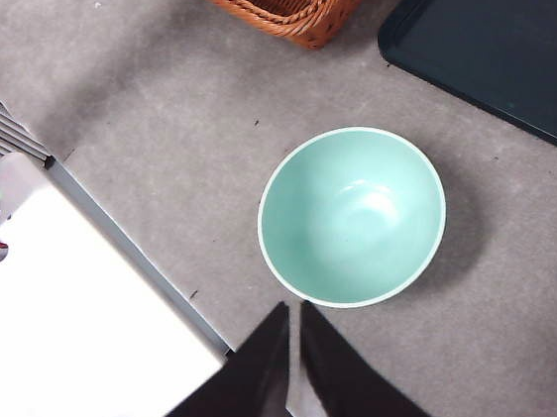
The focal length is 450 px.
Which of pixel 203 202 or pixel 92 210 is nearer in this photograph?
pixel 203 202

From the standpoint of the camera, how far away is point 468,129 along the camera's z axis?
32.5 centimetres

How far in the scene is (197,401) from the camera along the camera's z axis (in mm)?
76

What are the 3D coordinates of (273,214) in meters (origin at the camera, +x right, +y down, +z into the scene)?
(-0.004, 0.004, 0.302)

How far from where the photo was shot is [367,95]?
0.366 m

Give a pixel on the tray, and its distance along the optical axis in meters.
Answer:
[522,52], 0.325 meters

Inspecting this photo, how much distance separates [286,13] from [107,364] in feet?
1.134

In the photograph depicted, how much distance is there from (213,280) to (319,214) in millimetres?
103

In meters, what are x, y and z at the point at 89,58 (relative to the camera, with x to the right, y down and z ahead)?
(-0.213, -0.170, 0.516)

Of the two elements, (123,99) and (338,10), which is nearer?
(338,10)

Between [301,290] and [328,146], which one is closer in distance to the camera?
[301,290]

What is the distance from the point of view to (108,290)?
39.3cm

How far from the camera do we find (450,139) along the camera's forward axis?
32.7 cm

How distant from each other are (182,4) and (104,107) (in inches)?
5.52

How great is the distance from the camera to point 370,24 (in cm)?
38.9

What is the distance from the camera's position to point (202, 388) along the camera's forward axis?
0.263ft

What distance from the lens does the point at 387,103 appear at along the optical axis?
357 mm

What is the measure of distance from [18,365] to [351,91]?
373 mm
